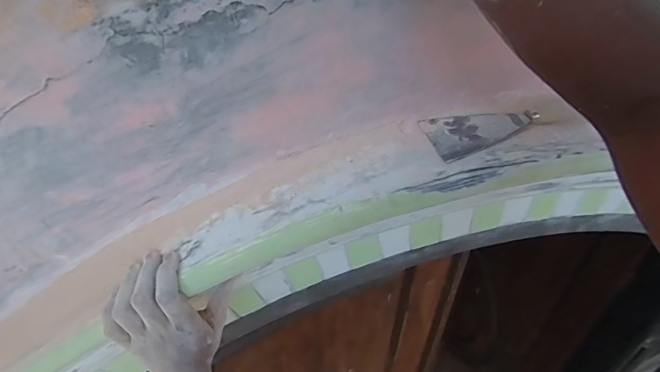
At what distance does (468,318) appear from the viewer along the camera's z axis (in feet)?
6.448

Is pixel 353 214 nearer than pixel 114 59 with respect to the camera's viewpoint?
No

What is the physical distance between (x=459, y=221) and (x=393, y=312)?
39.0 centimetres

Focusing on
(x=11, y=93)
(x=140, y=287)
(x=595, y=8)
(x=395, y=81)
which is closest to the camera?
(x=595, y=8)

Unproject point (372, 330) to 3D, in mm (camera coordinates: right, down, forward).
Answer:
(100, 333, 929)

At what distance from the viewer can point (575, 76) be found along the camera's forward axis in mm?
278

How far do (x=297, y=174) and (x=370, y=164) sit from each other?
8.5 cm

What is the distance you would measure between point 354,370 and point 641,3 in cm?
97.5

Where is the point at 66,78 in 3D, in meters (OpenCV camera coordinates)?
(-0.220, -0.089, 0.346)

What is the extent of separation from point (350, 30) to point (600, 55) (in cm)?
21.3

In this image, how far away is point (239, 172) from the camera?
45.1 cm

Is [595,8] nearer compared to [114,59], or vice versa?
[595,8]

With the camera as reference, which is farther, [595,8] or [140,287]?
[140,287]

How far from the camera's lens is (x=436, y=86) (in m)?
0.463

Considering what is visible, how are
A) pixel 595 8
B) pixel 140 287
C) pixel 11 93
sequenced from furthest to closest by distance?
pixel 140 287 > pixel 11 93 > pixel 595 8

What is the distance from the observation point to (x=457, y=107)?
47.8cm

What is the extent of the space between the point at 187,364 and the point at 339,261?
239 millimetres

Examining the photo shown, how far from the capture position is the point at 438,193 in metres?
0.412

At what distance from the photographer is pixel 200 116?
1.312 ft

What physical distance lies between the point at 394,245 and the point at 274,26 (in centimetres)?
36.0

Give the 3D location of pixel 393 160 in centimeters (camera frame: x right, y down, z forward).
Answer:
(6.9, -2.7, 43.4)

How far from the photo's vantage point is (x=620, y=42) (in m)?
0.253

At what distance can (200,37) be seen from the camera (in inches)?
13.99
